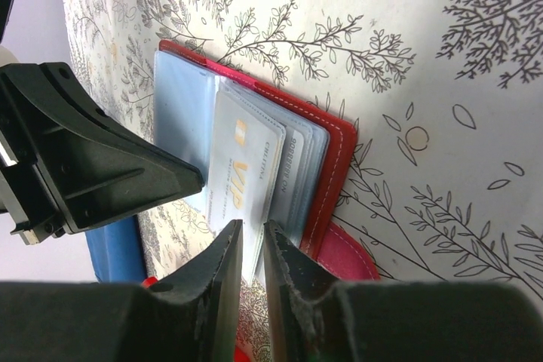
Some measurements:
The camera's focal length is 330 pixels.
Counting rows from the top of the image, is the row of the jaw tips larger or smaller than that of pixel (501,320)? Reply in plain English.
The row number is smaller for the jaw tips.
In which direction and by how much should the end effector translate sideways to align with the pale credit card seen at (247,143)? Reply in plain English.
About 0.2 centimetres to the left.
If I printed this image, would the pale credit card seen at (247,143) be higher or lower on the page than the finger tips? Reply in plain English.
The pale credit card seen at (247,143) is higher in the image.
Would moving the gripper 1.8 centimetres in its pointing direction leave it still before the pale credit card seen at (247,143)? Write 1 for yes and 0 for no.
1
